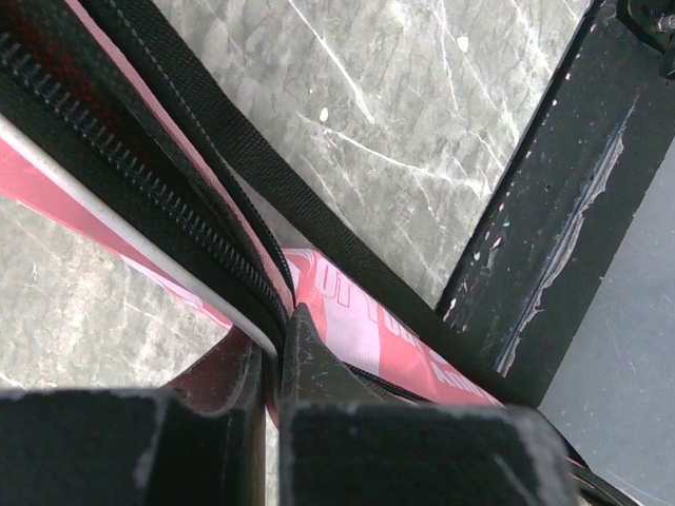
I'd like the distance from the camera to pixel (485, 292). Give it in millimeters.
Close to 339 millimeters.
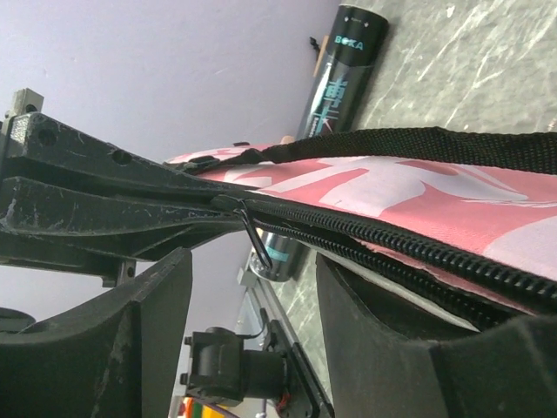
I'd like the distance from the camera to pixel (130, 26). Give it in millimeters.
Close to 622 millimeters.
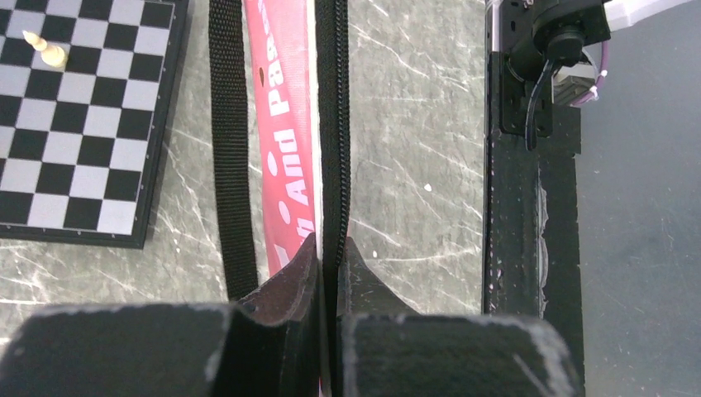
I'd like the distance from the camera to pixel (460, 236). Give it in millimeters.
Close to 441 millimeters.
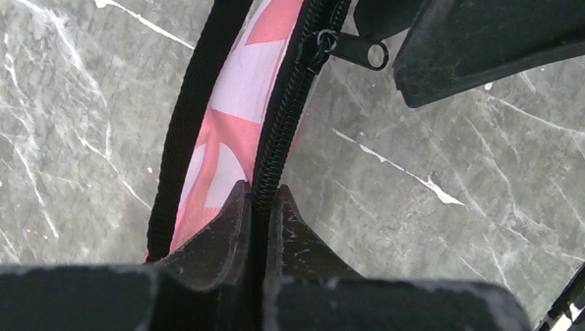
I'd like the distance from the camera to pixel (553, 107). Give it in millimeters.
Close to 303 millimeters.
